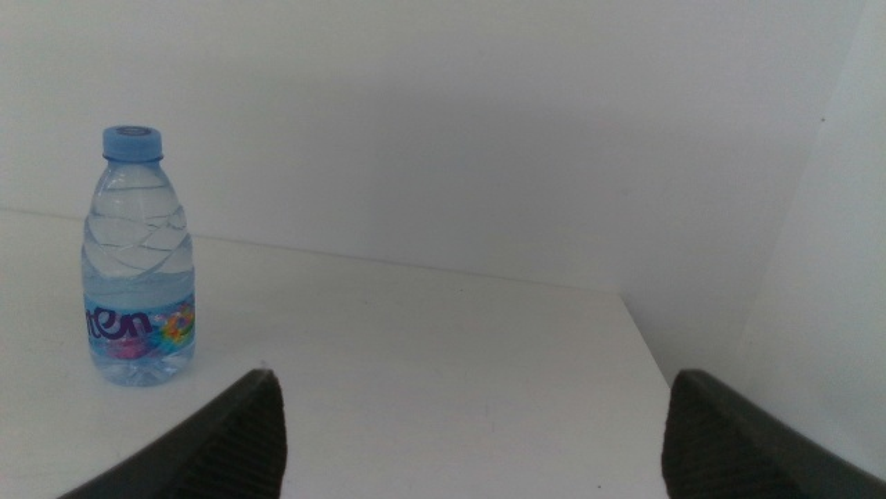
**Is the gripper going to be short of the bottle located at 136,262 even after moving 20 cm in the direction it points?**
Yes.

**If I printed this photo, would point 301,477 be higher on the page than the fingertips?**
No.

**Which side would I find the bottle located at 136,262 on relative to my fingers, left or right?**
left

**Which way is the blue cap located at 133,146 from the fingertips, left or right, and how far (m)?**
left 0.187

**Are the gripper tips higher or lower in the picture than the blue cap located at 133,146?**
Lower.

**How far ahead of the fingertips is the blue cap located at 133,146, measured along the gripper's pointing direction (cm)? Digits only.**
26.3

